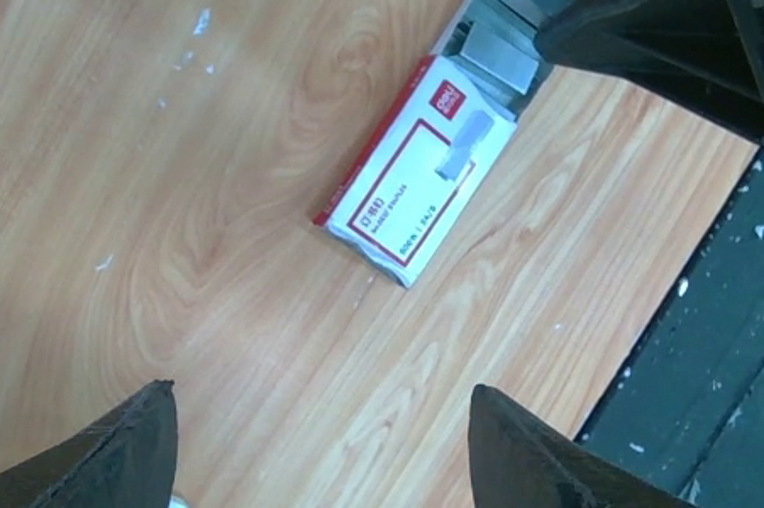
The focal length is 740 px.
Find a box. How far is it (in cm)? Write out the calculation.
Position in the image: (451, 117)
Endpoints: (417, 67), (514, 130)
Size in the image = √((514 − 417)² + (130 − 67)²) = 116 px
Actual size ≈ 4.0 cm
Distance from the camera = focal length × actual size ÷ size in the image = 740 × 4.0 ÷ 116 = 25.5 cm
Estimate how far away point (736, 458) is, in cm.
33.1
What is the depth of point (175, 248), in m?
0.235
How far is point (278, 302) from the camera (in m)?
0.250
